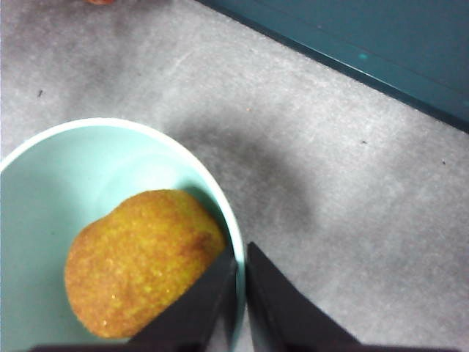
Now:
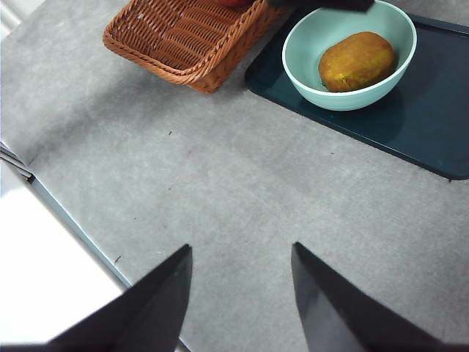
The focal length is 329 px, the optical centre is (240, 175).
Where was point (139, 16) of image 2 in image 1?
out of view
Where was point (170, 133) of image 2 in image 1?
[40, 94]
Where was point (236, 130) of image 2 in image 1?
[163, 89]
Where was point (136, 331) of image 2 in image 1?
on the gripper
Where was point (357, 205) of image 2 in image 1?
[422, 267]
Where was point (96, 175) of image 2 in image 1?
out of view
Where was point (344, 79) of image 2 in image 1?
out of view
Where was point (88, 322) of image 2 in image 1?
on the gripper
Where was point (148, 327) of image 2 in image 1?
on the gripper
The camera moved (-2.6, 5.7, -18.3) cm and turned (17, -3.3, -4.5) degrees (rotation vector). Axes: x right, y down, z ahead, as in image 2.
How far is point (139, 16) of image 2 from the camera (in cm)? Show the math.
Same point in image 1: out of view, so can't triangulate
Depth ≈ 45.7 cm
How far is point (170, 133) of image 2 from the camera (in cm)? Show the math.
Same point in image 1: (40, 94)
Lens distortion: small
Without the rotation = (40, 94) rotated by (-17, 3.3, 4.5) degrees = (74, 180)
Parallax in x = 74 - 170 = -96 px
Pixels from centre = 74 - 240 = -166 px
Depth = (focal length × move right - pixels from centre × move ahead) / parallax = (329 × (-2.6) - (-166) × (-18.3)) / (-96) = (-855.4 - 3037.8) / (-96) = -3893.2 / (-96) = 40.6 cm
